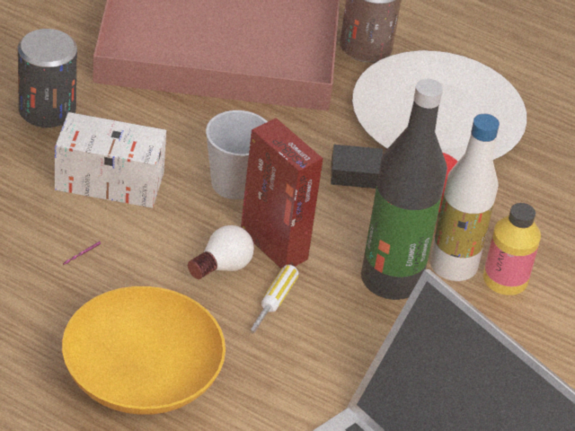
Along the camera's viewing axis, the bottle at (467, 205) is 2.1 m out.
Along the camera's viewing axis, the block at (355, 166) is 2.3 m out.
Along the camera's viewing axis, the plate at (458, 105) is 2.4 m out.
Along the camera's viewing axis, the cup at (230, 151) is 2.3 m out.
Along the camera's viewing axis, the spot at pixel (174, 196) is 2.2 m out.
